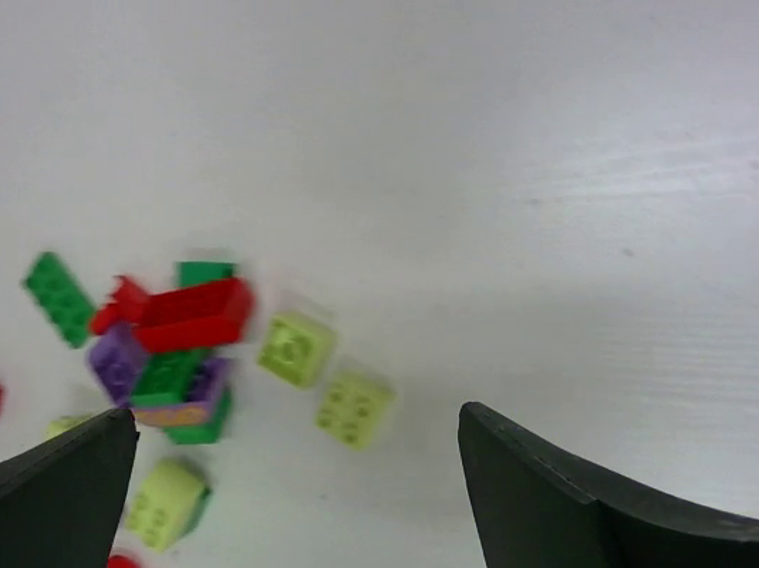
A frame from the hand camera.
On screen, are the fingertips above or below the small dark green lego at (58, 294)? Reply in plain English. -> In the photo, the fingertips are below the small dark green lego at (58, 294).
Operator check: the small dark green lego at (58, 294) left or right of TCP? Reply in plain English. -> Relative to my fingers, the small dark green lego at (58, 294) is on my left.
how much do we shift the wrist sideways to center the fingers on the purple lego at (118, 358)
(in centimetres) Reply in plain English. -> The arm's lateral step to align the jaws with the purple lego at (118, 358) is 11.8cm to the left.
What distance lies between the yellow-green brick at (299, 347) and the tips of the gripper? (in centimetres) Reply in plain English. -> The gap between the jaw tips and the yellow-green brick at (299, 347) is about 15.0cm.
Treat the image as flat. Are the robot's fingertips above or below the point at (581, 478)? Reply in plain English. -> In the image, the robot's fingertips are above the point at (581, 478).
